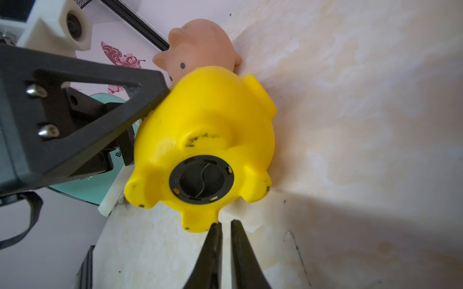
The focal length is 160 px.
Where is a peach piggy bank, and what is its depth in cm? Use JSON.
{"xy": [200, 42], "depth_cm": 22.1}
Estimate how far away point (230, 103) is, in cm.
9.7
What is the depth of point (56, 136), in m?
0.087
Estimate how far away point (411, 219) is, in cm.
7.9
